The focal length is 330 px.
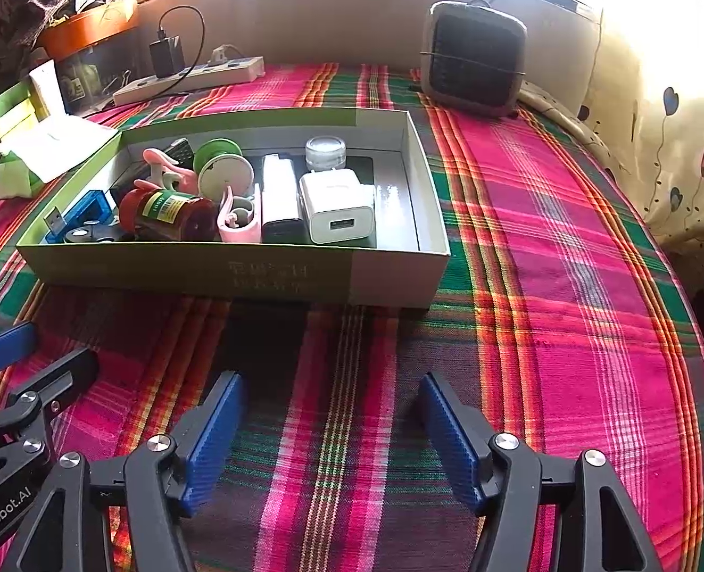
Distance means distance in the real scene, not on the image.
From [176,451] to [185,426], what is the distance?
1.1cm

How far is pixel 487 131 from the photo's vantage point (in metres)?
0.297

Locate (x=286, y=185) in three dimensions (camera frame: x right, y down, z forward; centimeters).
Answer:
(-3.8, -6.0, 18.5)

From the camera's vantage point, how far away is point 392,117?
0.216 m

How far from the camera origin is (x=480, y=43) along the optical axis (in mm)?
264

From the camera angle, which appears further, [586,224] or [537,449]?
[586,224]

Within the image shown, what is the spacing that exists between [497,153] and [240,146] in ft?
0.733

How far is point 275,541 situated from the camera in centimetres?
8.4

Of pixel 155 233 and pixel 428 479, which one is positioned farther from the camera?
pixel 155 233

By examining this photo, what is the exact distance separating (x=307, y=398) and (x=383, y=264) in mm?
60

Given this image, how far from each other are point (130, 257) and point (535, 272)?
0.694 feet

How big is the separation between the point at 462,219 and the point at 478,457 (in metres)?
0.155

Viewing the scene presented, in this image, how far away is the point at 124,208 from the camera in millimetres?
149

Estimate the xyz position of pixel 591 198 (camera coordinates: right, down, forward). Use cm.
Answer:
(22.2, -8.1, 23.5)

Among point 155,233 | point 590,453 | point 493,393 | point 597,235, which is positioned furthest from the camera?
point 597,235

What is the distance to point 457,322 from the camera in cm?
14.5

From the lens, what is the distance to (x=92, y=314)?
137mm

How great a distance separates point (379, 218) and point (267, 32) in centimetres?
53.8

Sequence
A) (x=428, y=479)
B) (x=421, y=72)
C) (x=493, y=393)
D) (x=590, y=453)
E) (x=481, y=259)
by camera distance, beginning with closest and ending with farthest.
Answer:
(x=590, y=453), (x=428, y=479), (x=493, y=393), (x=481, y=259), (x=421, y=72)

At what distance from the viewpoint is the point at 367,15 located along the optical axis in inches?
16.36

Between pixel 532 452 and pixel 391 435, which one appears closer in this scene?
pixel 532 452

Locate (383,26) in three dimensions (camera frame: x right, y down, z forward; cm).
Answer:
(6.3, -44.1, 42.6)

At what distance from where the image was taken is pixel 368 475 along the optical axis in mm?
102
